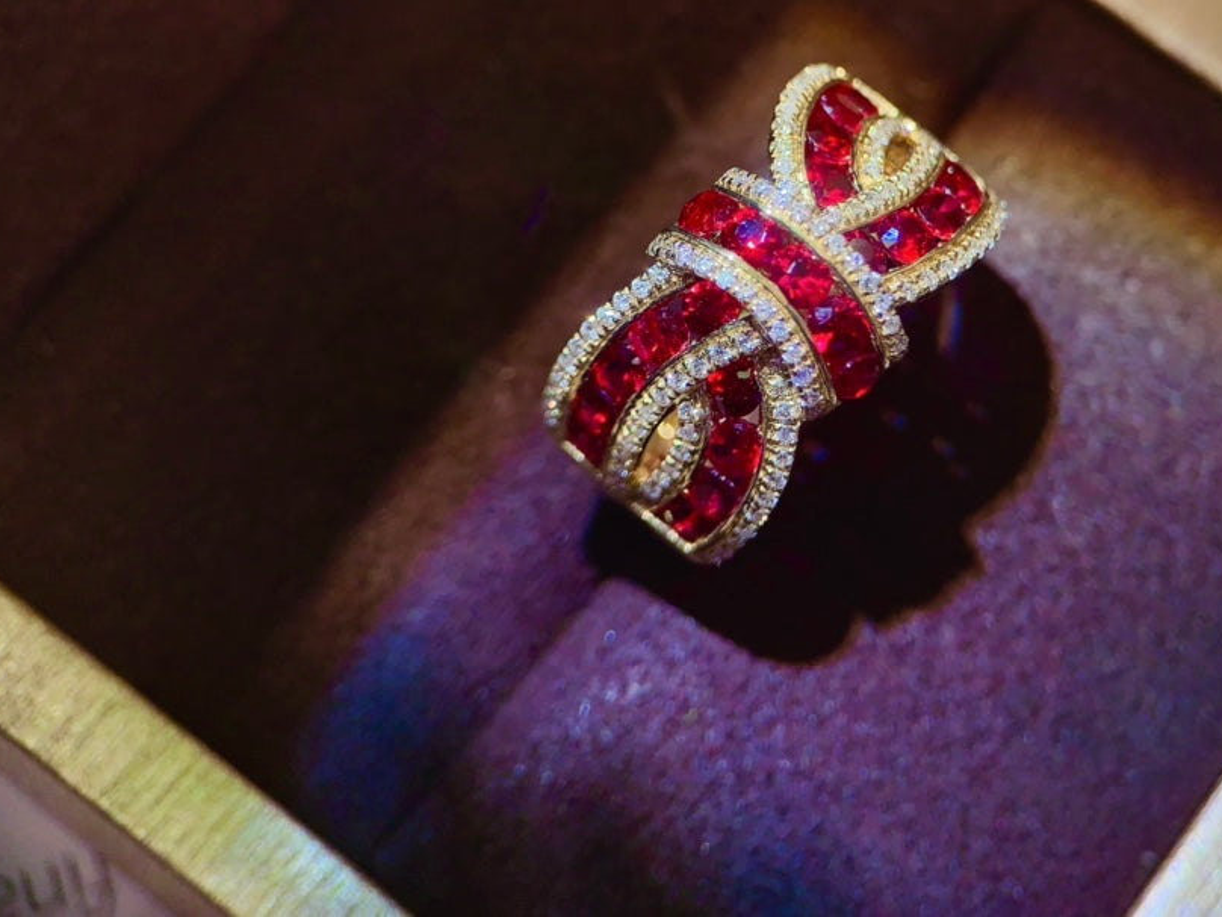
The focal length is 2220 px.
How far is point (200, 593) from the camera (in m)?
0.096
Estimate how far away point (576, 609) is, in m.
0.097
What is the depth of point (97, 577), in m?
0.095
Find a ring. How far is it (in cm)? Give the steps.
Position in the image: (767, 315)
Edges: (616, 495), (918, 129)
Apparent size = √((918 - 616)² + (495 - 129)²) = 475 px
Physical size ≈ 2.0 cm
Distance = focal length · physical size / apparent size = 2220 · 2.0 / 475 = 9.3 cm
